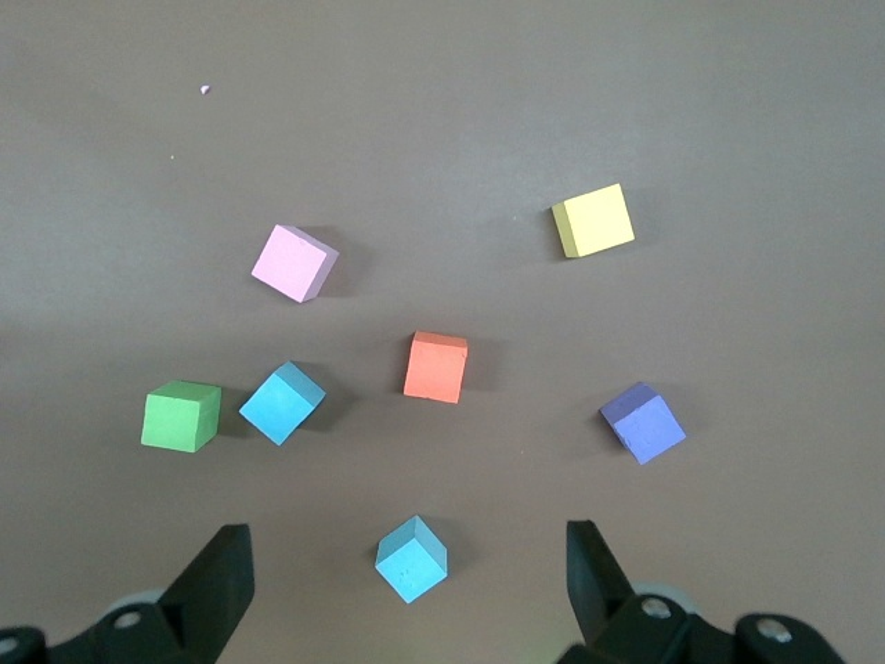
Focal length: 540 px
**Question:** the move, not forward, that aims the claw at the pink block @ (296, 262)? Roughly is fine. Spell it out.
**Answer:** left by fourteen centimetres and up by nine centimetres

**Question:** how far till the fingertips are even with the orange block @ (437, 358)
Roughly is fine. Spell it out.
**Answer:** forty centimetres

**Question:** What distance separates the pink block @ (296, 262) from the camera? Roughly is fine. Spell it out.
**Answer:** fifty-five centimetres

